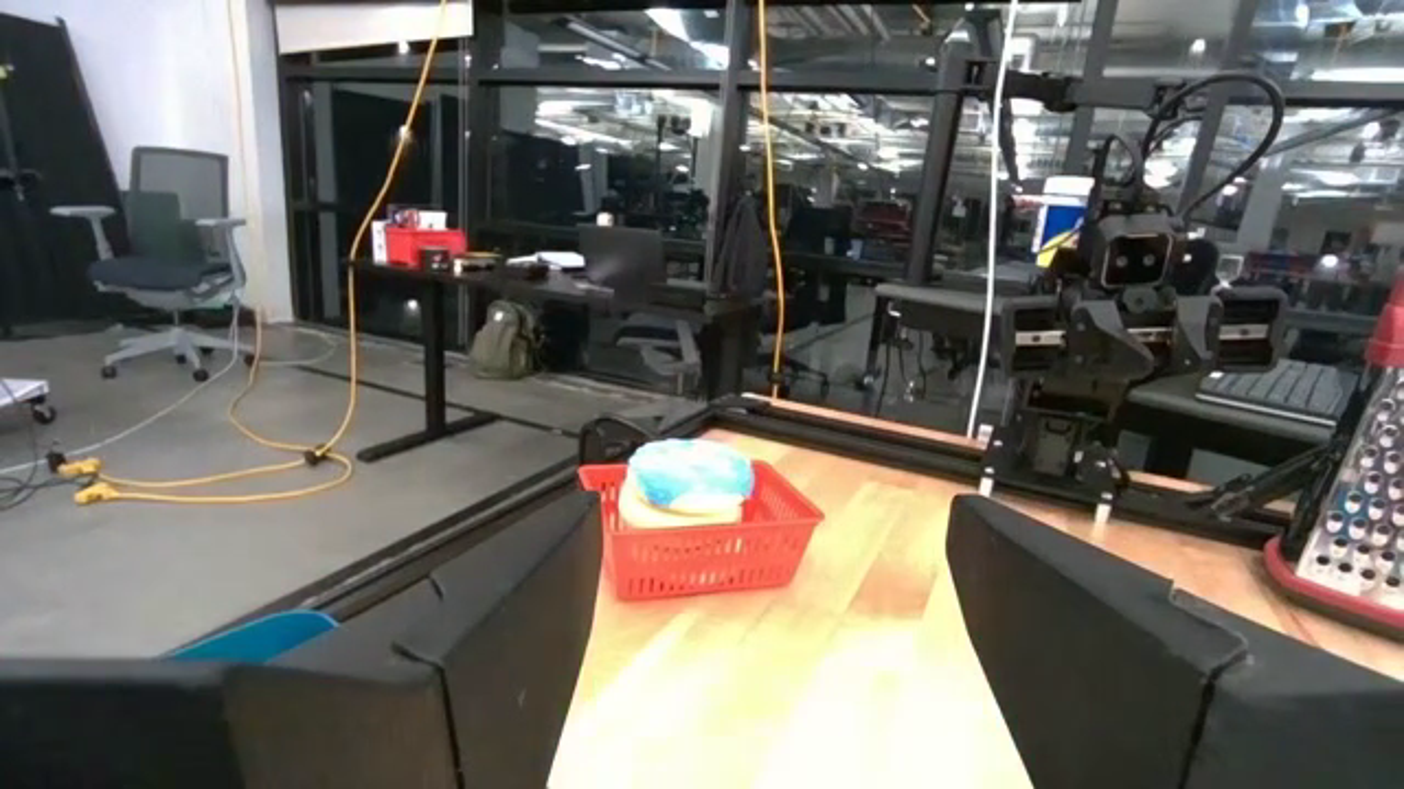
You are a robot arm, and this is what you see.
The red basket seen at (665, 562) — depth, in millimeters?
460 mm.

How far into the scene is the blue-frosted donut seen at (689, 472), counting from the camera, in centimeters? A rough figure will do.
46 cm.

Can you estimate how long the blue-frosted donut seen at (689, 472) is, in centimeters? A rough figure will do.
8 cm.

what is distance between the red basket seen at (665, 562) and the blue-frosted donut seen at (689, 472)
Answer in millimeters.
60 mm.

